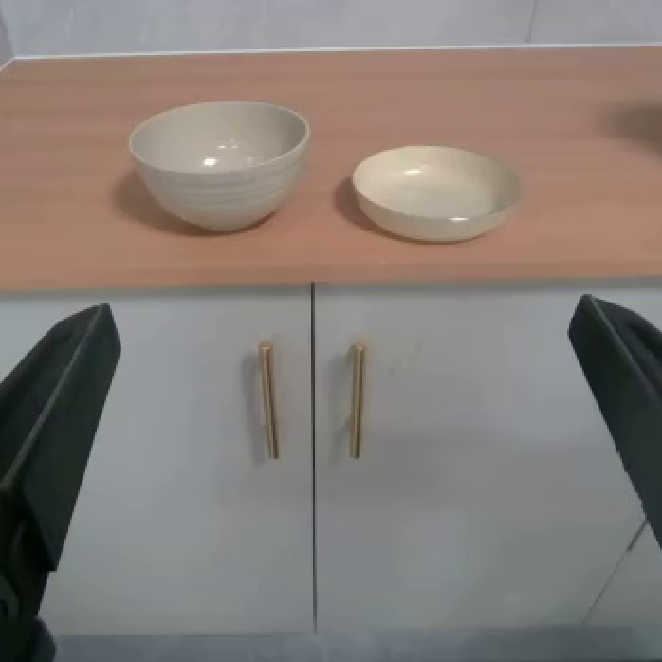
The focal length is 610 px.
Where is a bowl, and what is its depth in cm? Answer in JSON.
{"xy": [217, 150], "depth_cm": 55.3}
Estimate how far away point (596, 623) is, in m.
0.975
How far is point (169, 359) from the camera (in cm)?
54.9
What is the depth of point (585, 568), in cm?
82.4
